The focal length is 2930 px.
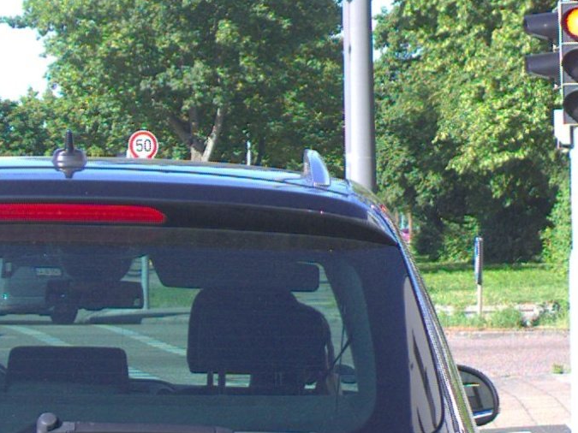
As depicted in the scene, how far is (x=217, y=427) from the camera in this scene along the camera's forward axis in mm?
4696

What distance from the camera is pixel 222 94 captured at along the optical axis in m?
67.6

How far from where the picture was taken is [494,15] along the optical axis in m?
50.9

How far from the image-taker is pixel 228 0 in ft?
220

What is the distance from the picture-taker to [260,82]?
2744 inches

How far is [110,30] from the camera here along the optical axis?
6736 centimetres

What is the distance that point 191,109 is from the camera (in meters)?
69.1

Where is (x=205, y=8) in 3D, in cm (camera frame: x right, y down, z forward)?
(-191, -474, 6743)

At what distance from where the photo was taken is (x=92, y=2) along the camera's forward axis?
6691 centimetres

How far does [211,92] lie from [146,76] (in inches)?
438

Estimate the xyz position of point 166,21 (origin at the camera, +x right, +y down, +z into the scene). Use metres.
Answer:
(-2.80, -4.42, 67.00)

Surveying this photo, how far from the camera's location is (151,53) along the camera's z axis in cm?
6790

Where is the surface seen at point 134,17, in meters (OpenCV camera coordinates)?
(-3.56, -4.57, 67.67)
